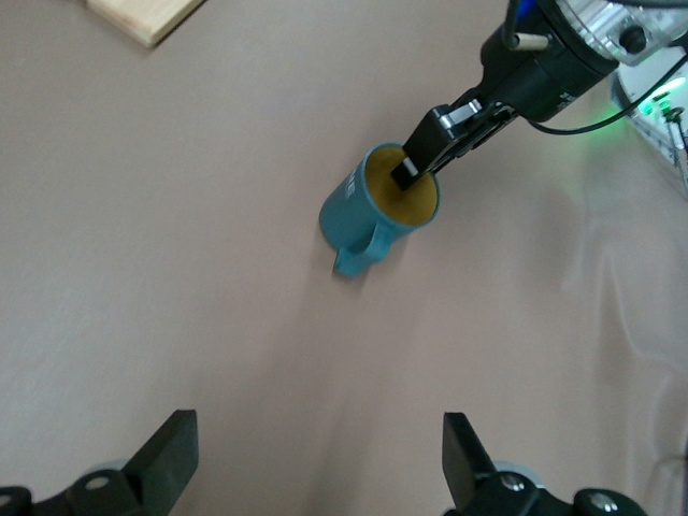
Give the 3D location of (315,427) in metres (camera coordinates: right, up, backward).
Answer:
(-0.027, -0.141, -0.355)

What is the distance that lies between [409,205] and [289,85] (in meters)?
0.20

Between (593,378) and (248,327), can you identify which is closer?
(248,327)

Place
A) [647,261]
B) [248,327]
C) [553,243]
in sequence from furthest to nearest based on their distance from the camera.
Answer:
1. [647,261]
2. [553,243]
3. [248,327]

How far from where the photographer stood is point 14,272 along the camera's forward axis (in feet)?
0.96

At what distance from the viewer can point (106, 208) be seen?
0.33 meters

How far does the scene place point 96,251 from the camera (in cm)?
31.9

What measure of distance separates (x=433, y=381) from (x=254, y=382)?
0.19m

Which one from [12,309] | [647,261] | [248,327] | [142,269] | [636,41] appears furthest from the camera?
[647,261]

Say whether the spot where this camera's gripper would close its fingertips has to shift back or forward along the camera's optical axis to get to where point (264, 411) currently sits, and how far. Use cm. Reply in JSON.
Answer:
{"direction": "forward", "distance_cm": 17.6}

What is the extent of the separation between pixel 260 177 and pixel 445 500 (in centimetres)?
35.5

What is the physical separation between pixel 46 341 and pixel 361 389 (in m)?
0.25

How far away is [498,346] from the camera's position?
481mm

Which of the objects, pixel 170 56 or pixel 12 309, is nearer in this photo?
pixel 12 309

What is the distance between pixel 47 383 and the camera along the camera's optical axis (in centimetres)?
28.0

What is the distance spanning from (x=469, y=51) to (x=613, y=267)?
0.40 metres

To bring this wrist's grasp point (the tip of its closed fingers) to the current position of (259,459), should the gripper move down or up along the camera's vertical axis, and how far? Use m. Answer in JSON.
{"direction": "down", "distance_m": 0.093}

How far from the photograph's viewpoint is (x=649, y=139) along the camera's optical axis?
2.771ft

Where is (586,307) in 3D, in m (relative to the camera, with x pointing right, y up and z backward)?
(0.334, -0.063, -0.579)

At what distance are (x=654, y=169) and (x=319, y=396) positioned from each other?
833 mm

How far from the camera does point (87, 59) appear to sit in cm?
36.2

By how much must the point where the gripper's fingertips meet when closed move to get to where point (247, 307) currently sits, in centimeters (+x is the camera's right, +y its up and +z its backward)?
(-7.6, 2.3, -19.6)

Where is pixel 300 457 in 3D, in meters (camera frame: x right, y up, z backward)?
(-0.039, -0.161, -0.342)

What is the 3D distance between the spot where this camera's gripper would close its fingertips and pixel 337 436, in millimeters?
216

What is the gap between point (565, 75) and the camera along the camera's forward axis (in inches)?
10.82

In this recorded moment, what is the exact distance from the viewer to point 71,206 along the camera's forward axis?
32.1cm

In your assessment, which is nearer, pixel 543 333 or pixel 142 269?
pixel 142 269
